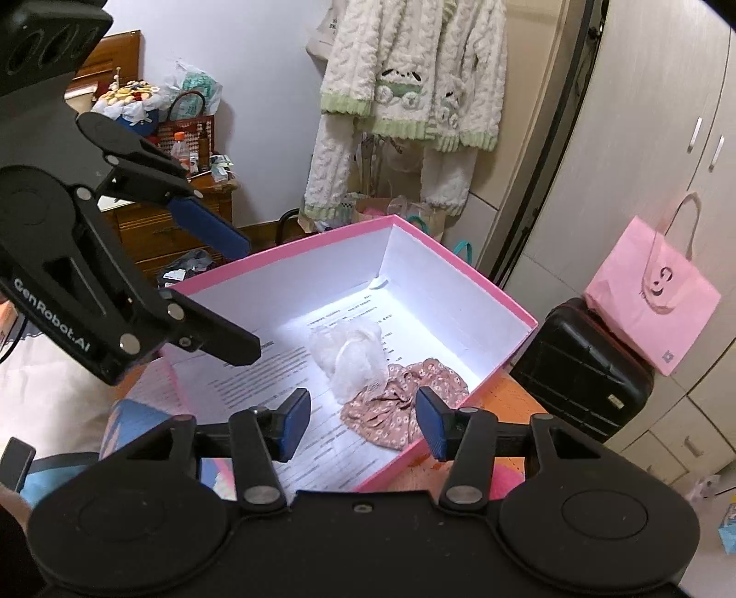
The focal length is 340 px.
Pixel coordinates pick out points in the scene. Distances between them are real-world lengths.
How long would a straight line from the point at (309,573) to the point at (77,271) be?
102 mm

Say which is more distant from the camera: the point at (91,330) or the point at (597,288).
The point at (597,288)

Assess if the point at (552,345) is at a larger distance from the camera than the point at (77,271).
Yes

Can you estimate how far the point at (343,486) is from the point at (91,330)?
246 mm

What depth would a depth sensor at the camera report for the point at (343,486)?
269 mm

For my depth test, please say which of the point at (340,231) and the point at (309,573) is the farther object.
The point at (340,231)

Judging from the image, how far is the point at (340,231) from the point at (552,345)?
677 mm

